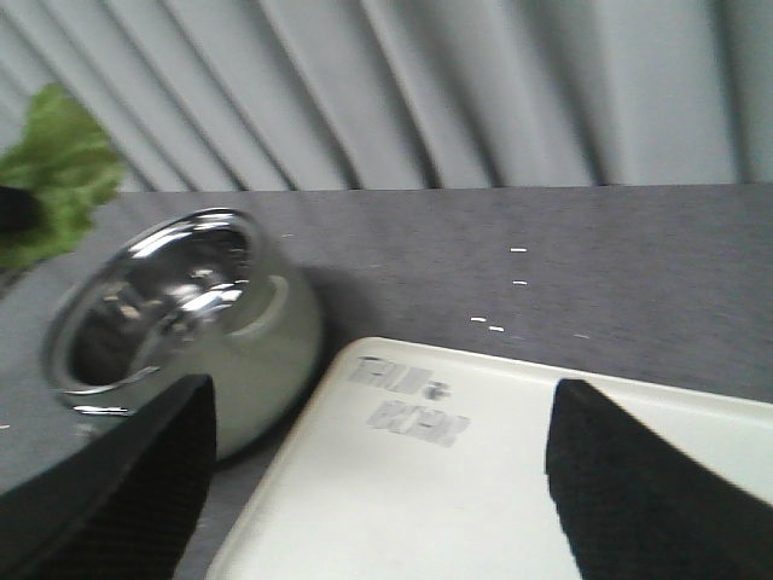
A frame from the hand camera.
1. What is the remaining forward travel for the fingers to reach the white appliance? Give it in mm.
Approximately 274 mm.
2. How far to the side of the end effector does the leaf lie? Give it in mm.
198 mm to the left, roughly.
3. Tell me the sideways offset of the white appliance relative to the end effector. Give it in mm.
Should be 18 mm to the right.
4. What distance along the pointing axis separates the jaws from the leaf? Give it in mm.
Looks like 277 mm.
